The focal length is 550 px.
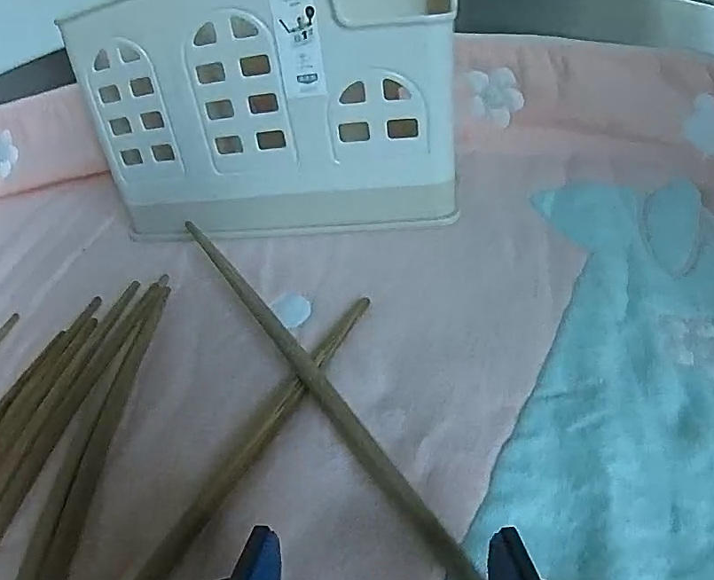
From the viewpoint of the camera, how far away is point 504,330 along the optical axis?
20.7cm

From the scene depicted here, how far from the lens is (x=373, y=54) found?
0.736ft

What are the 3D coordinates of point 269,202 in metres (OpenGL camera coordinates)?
(-0.044, 0.045, -0.275)

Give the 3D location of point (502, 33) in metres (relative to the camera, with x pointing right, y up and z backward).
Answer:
(0.089, 0.169, -0.316)

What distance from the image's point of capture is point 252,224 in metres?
0.284

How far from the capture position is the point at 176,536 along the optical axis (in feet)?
0.491

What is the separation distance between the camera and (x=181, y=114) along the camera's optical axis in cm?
25.2

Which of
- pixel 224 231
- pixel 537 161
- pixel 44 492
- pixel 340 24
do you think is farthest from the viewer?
pixel 537 161

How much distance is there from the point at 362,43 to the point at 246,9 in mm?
53

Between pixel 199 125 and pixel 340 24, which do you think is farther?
pixel 199 125

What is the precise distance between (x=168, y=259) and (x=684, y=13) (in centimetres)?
34.7

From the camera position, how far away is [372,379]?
0.637ft

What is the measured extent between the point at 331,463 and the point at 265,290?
0.339 feet

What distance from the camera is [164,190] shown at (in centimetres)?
28.4

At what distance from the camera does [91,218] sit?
1.129 feet

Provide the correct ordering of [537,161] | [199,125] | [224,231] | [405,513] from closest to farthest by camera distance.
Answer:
[405,513] < [199,125] < [224,231] < [537,161]

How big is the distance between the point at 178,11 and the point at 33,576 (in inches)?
9.18

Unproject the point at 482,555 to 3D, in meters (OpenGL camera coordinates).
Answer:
(0.035, -0.072, -0.134)

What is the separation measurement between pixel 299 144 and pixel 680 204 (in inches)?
8.50

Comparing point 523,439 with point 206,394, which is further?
point 206,394

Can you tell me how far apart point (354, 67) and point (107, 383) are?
0.169 m

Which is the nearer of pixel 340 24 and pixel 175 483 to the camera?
pixel 175 483

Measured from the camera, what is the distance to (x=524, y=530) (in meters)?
0.138
